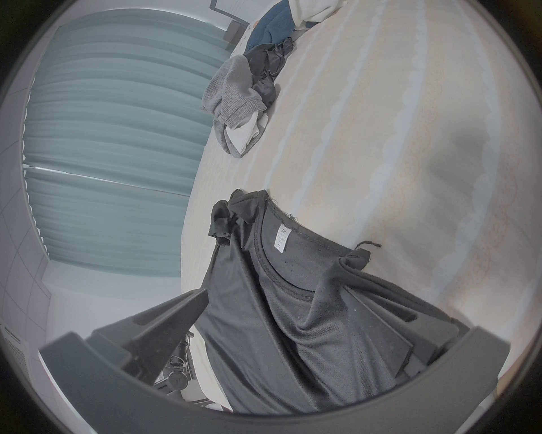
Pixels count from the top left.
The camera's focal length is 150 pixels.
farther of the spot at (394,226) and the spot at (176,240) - The spot at (176,240).
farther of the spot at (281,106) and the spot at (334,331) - The spot at (281,106).
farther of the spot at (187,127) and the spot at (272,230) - The spot at (187,127).
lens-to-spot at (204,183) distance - 27.3 inches.
